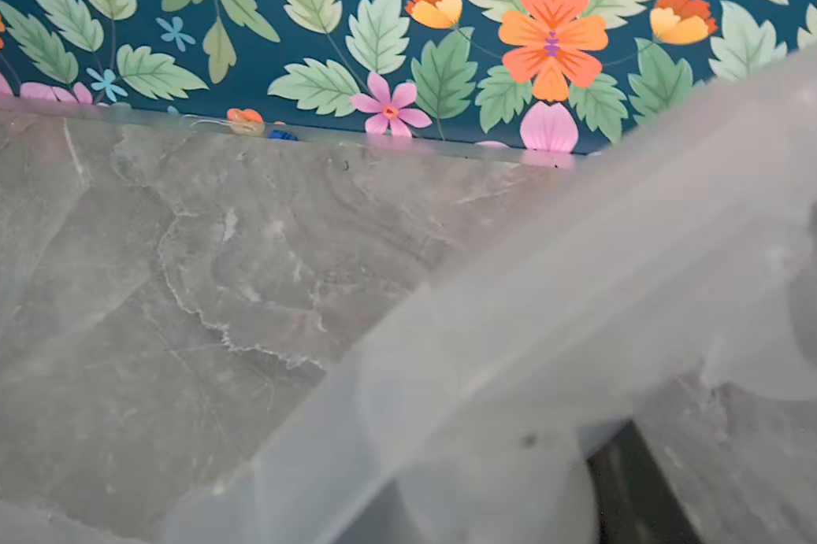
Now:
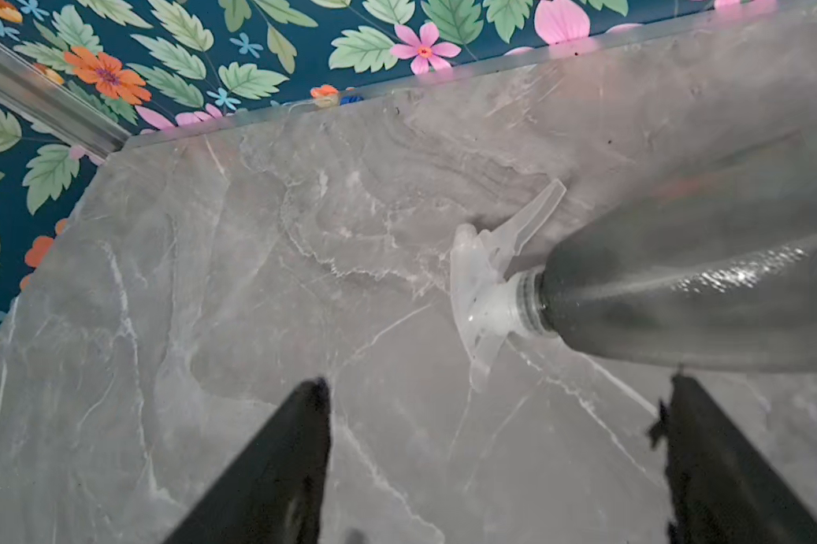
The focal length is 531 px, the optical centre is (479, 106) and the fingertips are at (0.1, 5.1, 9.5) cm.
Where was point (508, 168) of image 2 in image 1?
[480, 269]
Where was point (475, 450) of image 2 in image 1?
out of view
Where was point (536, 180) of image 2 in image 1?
[515, 292]
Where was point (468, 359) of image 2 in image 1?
[406, 516]
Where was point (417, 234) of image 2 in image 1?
[355, 321]
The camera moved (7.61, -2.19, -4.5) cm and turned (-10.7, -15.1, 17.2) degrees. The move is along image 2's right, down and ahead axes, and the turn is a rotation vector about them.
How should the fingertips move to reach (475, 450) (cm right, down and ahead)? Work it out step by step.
Match in image 1: out of view, so can't triangulate
Depth ≈ 25.9 cm
Right of the camera ≈ -0.2 cm
Down from the camera ≈ 15.7 cm
From the fingertips = (right, down, depth) − fingertips = (-0.2, 15.7, 25.9) − (0.1, 5.1, 9.5) = (-0.3, 10.6, 16.4) cm
Is that point where the fingertips would close? no
